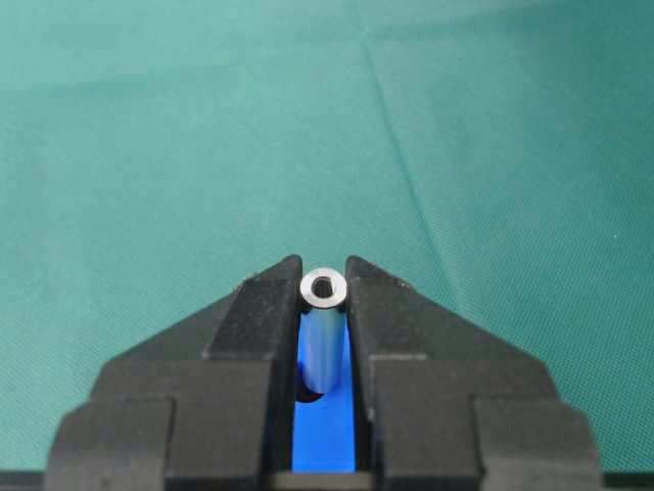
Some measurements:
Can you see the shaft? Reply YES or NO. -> YES
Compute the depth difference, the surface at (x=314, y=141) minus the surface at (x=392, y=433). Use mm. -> 216 mm
